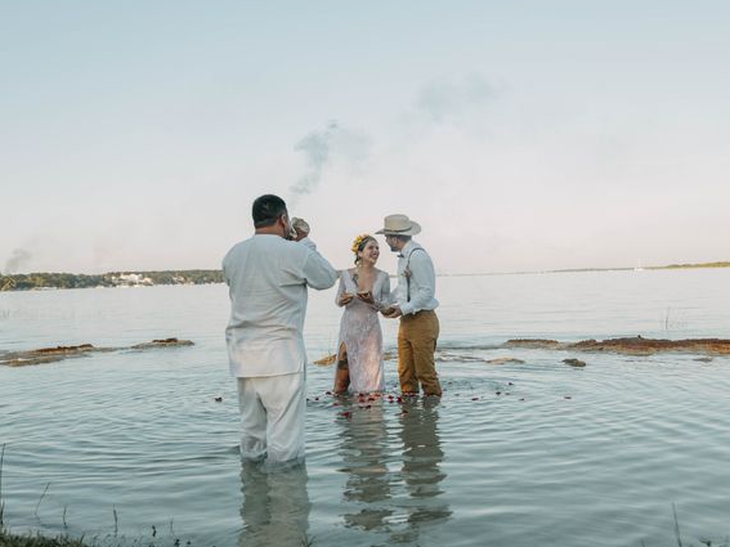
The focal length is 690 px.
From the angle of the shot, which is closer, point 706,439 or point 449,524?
point 449,524

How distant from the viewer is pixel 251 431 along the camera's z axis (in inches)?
293

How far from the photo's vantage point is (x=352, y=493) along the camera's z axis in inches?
265

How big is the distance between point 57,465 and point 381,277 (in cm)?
597

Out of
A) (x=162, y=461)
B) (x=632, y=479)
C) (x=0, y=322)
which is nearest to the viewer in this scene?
(x=632, y=479)

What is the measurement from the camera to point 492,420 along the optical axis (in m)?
10.2

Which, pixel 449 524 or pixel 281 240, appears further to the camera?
pixel 281 240

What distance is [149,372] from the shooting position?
18442mm

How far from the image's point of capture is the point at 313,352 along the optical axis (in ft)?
80.1

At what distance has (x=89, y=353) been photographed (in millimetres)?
24749

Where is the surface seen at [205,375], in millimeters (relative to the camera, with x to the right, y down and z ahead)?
(-4038, 2578, 17525)

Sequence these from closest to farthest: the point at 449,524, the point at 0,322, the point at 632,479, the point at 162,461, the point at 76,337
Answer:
the point at 449,524, the point at 632,479, the point at 162,461, the point at 76,337, the point at 0,322

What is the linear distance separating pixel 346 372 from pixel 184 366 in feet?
29.0

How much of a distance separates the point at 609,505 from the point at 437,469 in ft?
6.57

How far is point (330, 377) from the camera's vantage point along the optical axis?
52.4 ft

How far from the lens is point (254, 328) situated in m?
6.99

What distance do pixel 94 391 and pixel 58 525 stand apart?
9.36 metres

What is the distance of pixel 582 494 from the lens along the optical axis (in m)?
6.43

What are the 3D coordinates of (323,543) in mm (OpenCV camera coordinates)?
(-322, 2118, 5410)

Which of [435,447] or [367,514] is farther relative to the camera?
[435,447]

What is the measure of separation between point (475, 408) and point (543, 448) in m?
2.88

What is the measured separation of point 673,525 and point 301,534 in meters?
3.01

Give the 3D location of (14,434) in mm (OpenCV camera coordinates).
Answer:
(-5199, 2392, 10299)
